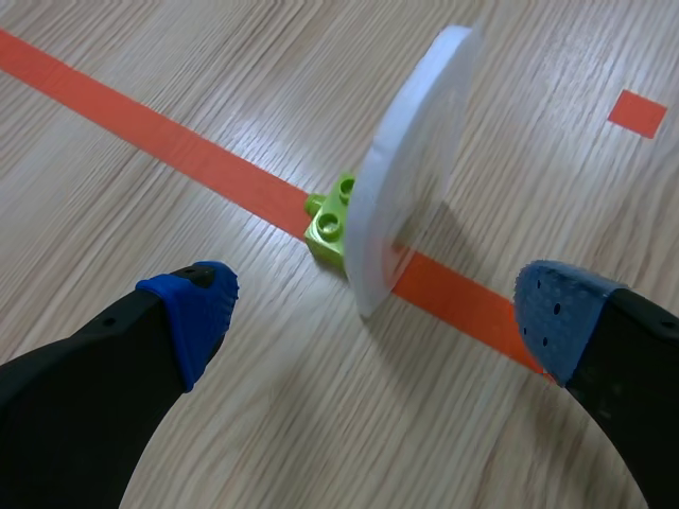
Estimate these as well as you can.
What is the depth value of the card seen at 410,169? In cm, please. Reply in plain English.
Maybe 10.1 cm.
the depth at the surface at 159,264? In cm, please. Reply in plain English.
I'd estimate 18.0 cm.
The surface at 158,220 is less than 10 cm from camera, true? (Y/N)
N
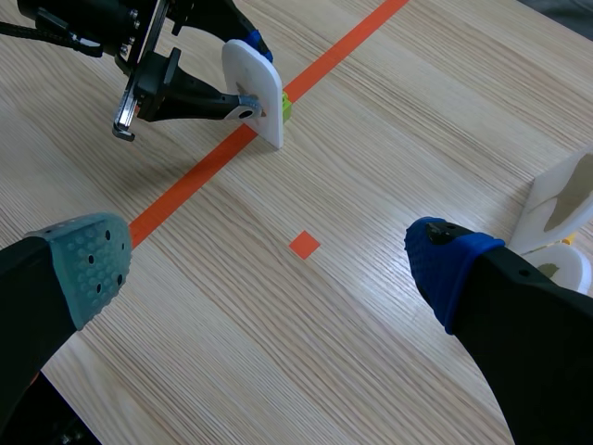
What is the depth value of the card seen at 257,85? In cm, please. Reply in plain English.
Maybe 29.0 cm.
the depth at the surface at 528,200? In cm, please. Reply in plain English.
I'd estimate 32.7 cm.
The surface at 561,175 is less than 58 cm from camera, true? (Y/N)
Y
